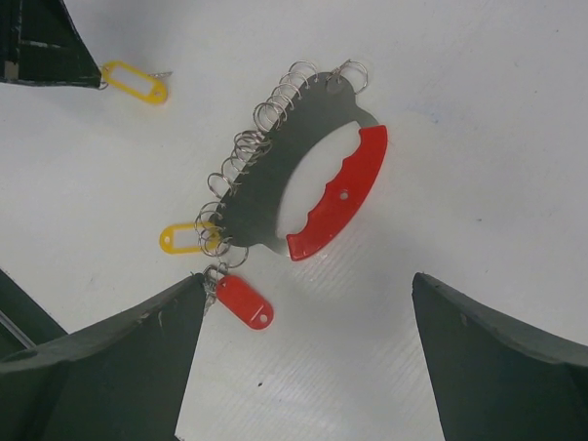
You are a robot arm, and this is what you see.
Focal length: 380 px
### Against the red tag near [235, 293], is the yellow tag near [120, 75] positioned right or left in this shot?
left

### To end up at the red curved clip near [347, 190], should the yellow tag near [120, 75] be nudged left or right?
right

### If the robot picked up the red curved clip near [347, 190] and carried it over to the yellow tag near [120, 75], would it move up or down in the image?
up

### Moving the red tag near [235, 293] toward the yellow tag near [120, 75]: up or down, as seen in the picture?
up

